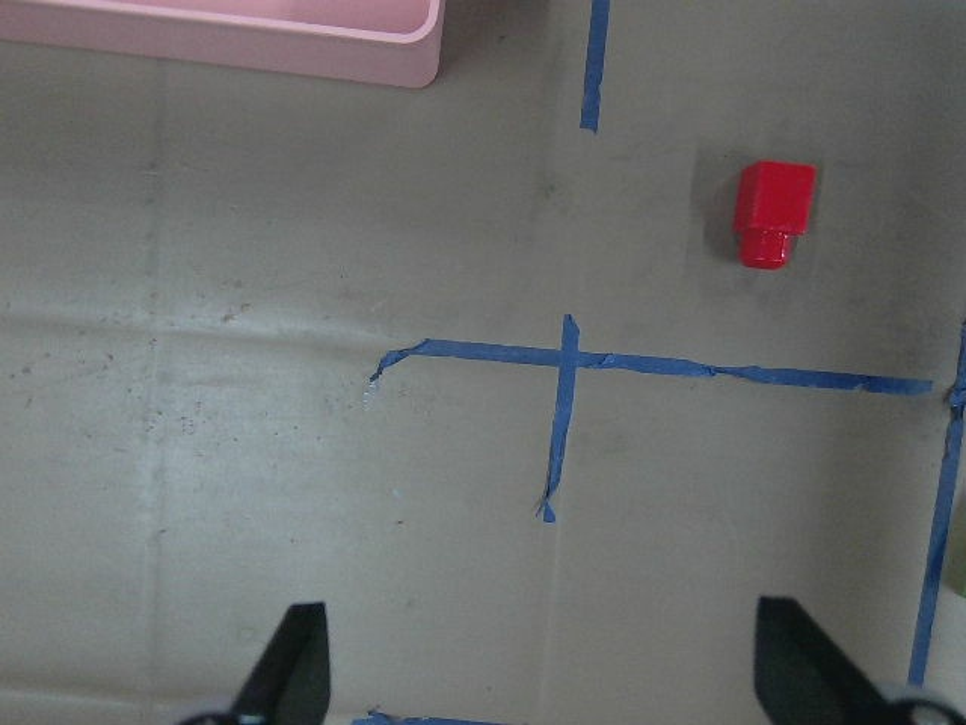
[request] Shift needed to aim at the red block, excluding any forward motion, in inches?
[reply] right: 5.7 and up: 5.0
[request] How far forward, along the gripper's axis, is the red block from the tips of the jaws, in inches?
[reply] 9.4
